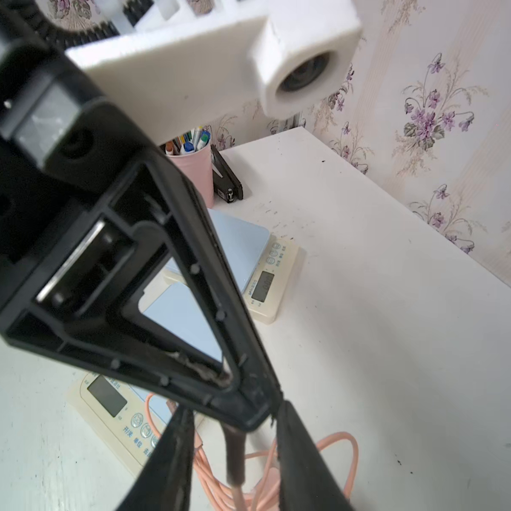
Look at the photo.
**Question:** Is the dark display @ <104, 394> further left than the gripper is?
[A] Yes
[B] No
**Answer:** [A] Yes

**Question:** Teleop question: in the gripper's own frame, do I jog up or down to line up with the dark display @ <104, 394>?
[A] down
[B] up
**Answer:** [A] down

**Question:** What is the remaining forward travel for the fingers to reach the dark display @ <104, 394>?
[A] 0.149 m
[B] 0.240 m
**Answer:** [A] 0.149 m

